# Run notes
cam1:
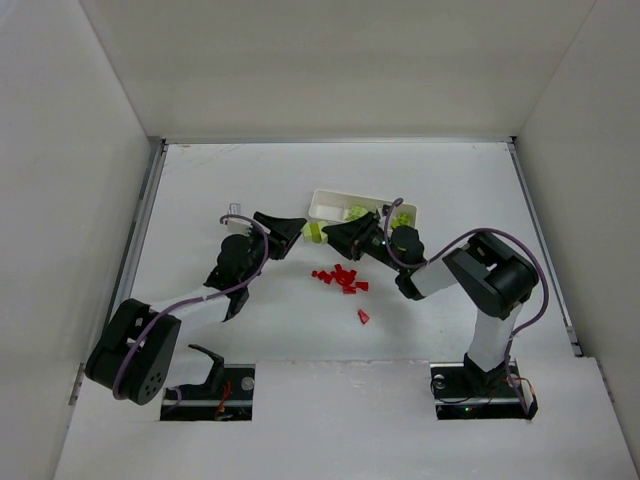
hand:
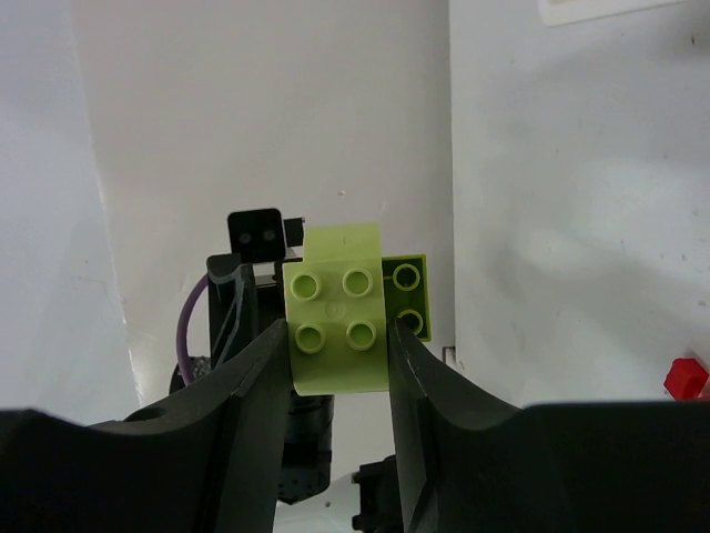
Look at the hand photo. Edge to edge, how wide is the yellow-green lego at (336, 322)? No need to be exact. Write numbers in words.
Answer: three centimetres
